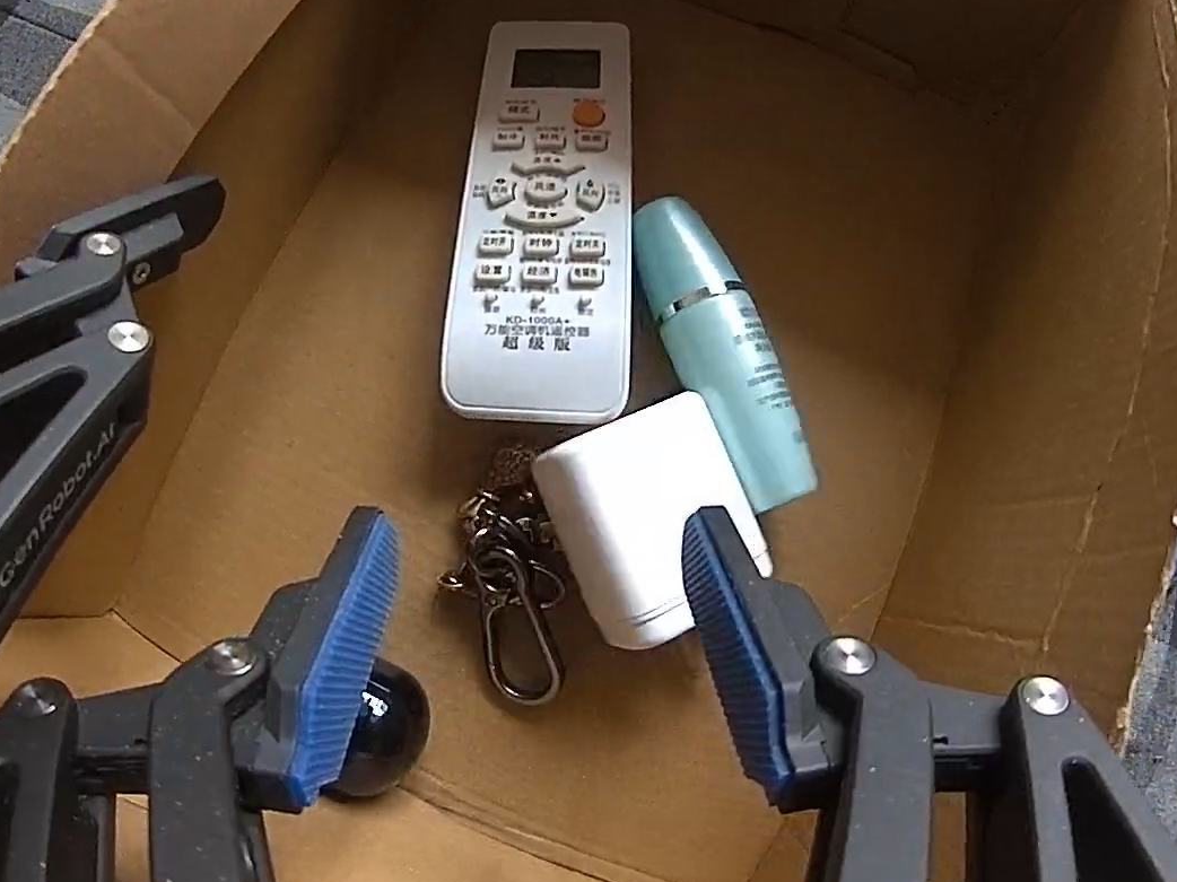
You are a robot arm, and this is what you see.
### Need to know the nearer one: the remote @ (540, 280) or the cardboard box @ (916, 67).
the remote

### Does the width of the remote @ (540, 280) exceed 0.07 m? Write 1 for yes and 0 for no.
0

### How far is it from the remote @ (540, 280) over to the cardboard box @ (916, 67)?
roughly 0.160 m

